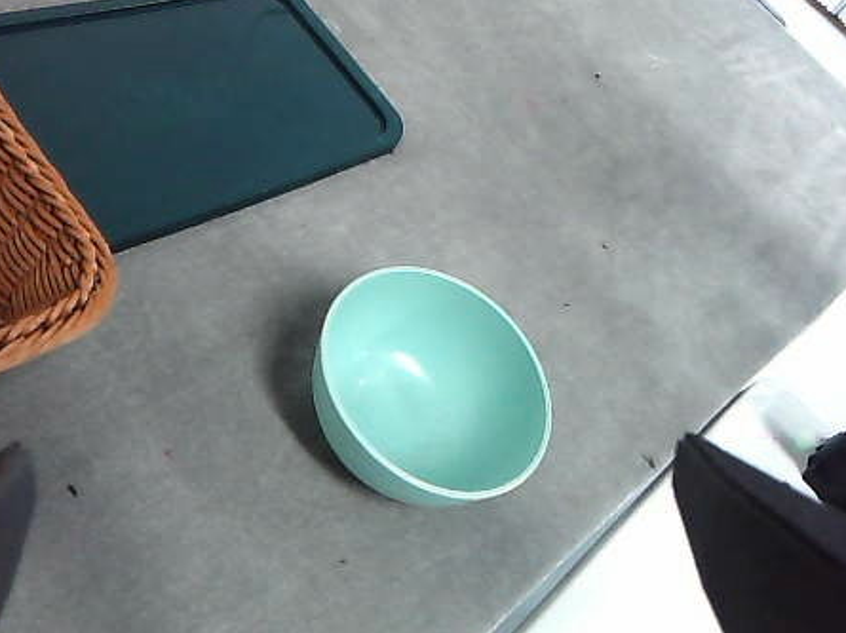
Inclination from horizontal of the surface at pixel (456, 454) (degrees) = 41
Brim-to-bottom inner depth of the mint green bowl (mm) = 49
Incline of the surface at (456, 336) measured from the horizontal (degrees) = 59
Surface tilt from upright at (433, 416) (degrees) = 67
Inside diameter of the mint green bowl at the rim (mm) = 113
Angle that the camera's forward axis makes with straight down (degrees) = 43
